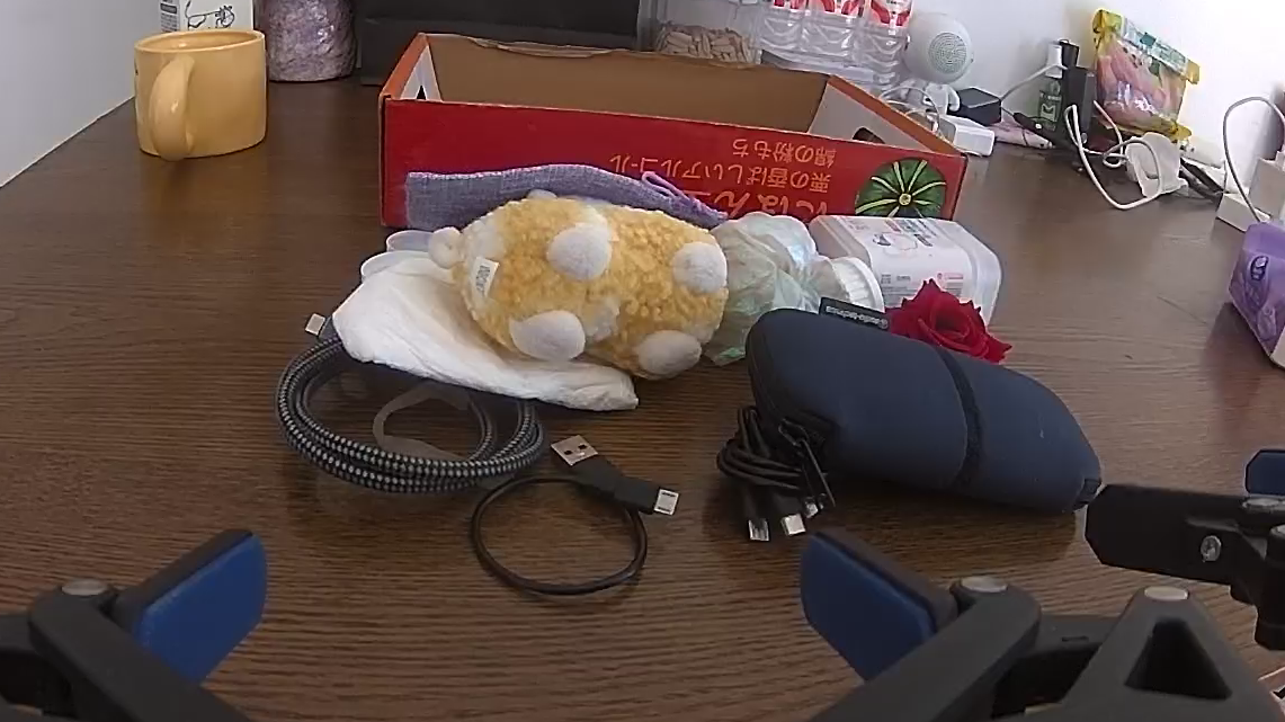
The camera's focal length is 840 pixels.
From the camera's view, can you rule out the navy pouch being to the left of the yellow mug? Yes.
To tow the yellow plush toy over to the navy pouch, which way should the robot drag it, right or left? Right.
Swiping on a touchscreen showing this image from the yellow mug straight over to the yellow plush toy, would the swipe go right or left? Right.
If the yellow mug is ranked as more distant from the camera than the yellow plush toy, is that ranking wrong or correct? Correct.
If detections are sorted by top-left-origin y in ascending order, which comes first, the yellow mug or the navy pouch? The yellow mug.
